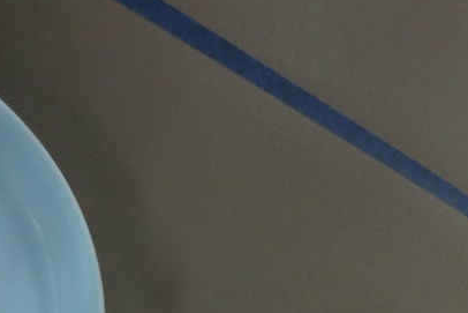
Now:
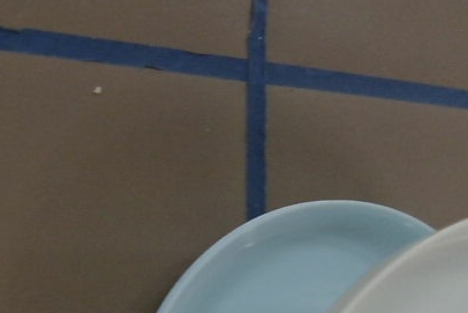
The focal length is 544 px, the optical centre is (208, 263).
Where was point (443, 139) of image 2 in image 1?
[128, 44]
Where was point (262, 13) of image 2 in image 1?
out of view
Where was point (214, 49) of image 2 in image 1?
out of view
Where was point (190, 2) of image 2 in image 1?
out of view
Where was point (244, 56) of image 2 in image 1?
out of view
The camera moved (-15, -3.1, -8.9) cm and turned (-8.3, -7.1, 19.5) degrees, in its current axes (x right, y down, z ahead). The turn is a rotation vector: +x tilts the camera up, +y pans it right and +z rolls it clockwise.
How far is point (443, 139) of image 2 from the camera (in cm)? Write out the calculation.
Same point in image 1: (128, 44)
Lens distortion: small
With the camera's turn undone = (128, 44) rotated by (8.3, 7.1, -19.5) degrees = (106, -16)
Shift in x = 106 - 443 = -337 px
Pixels from centre = 106 - 208 = -102 px
Depth = (focal length * move right - pixels from centre * move ahead) / shift = (544 * (-15) - (-102) * (-8.9)) / (-337) = (-8160 - 907.8) / (-337) = -9067.8 / (-337) = 26.9 cm
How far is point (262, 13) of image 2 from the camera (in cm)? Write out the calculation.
Same point in image 1: out of view, so can't triangulate
Estimated depth: about 23.6 cm
